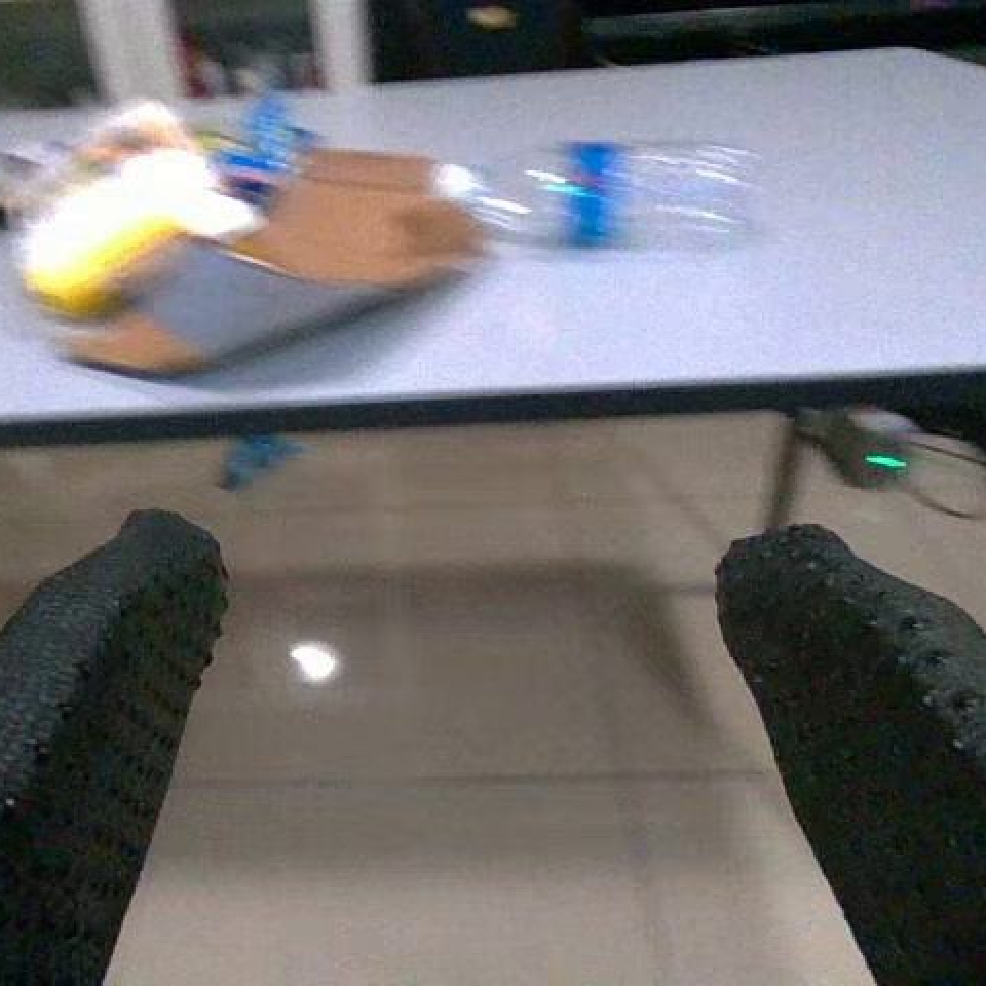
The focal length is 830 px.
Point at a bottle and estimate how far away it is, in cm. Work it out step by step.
Pixel: (588, 194)
Opposite edges: (442, 191), (748, 197)
Size in pixels = sqrt((748 - 442)^2 + (197 - 191)^2) = 306 px
Physical size ≈ 15.4 cm
Depth = focal length * physical size / size in pixels = 830 * 15.4 / 306 = 41.8 cm
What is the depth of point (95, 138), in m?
0.500
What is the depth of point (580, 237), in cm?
42.9
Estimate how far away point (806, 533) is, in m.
0.092
